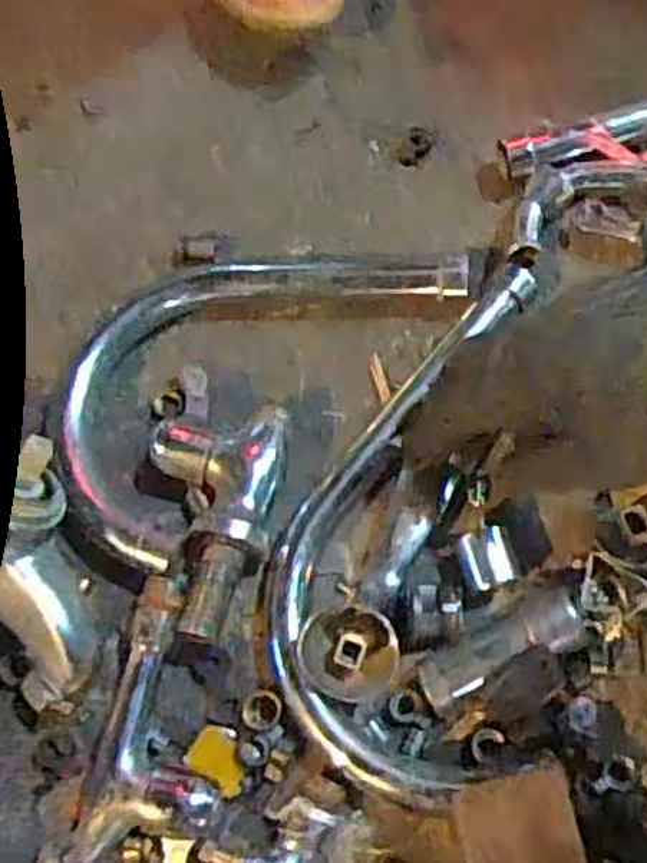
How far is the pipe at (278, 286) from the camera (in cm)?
49.6
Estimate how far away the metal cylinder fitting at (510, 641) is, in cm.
44.0
